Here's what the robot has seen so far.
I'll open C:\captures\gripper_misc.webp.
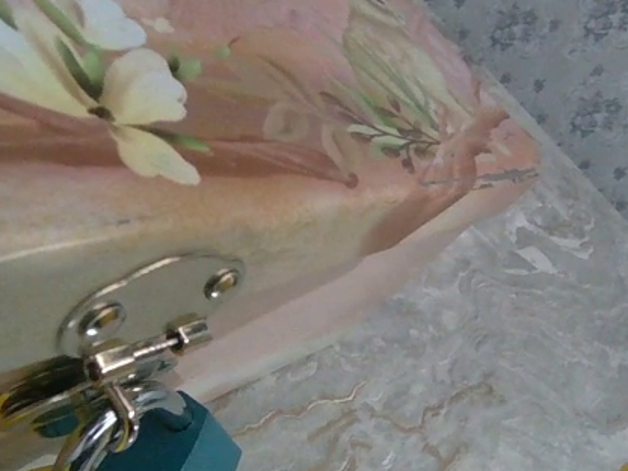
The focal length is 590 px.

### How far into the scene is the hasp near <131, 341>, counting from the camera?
Looks like 7.2 centimeters.

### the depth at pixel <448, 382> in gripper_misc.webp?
I'd estimate 21.5 centimeters.

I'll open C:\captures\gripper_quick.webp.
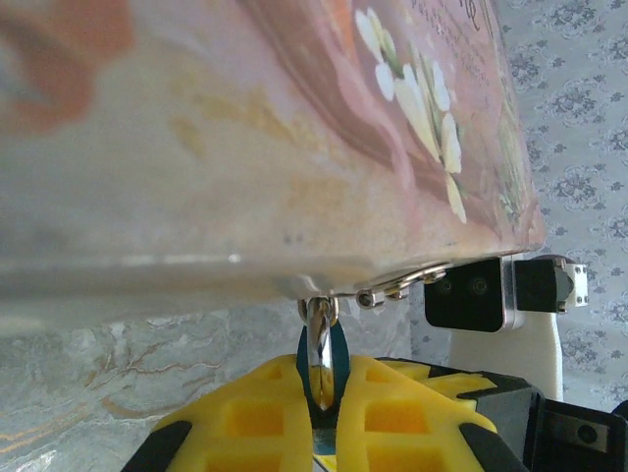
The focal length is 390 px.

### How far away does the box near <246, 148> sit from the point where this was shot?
I'd estimate 5.0 centimeters.

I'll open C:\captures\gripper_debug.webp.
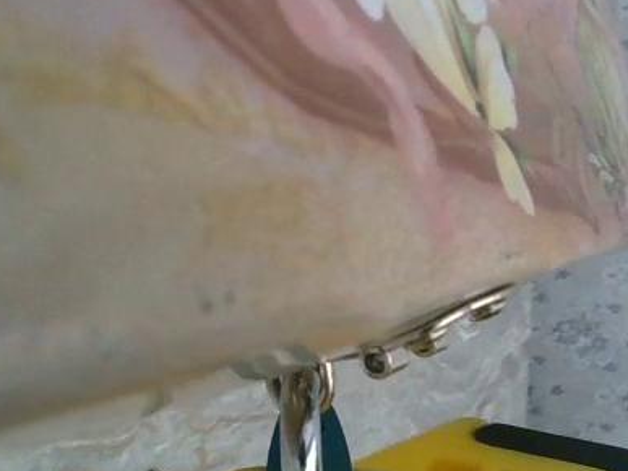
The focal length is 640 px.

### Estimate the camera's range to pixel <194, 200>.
Maybe 5.3 centimeters.

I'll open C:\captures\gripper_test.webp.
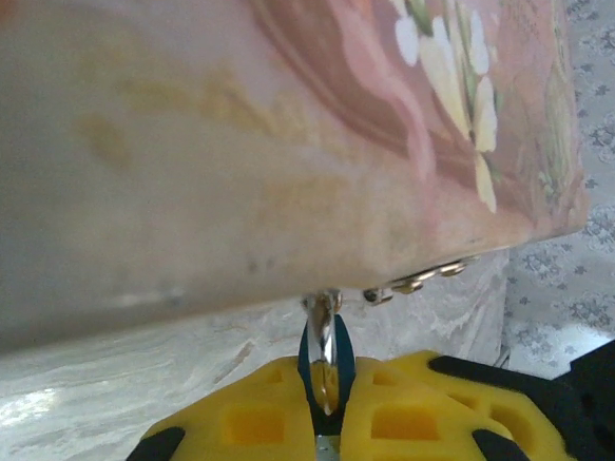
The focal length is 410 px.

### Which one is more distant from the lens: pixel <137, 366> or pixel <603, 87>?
I think pixel <603, 87>.

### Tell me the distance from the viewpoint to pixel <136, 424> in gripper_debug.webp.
20.2 centimeters, roughly.

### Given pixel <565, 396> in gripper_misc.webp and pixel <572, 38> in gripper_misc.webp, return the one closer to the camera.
Pixel <565, 396> in gripper_misc.webp is nearer.

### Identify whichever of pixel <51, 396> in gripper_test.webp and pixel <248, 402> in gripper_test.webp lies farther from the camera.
My answer is pixel <51, 396> in gripper_test.webp.

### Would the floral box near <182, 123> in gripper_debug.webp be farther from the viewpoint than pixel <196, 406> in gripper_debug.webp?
no

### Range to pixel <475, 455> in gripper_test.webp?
Estimated at 5.6 centimeters.

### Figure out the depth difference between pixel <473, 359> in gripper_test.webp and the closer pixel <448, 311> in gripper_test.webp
Depth difference is 8.6 centimeters.

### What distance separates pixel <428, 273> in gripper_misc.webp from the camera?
25.9 centimeters or so.

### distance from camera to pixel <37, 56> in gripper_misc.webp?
I'd say 6.6 centimeters.

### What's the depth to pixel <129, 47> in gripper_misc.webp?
Pixel <129, 47> in gripper_misc.webp sits about 7.6 centimeters away.

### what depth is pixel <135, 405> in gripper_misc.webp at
It's 7.2 centimeters away.

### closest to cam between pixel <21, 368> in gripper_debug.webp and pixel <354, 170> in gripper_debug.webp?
That would be pixel <21, 368> in gripper_debug.webp.

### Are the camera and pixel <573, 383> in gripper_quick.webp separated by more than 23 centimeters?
yes

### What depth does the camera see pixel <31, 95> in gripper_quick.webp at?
Looks like 3.5 centimeters.

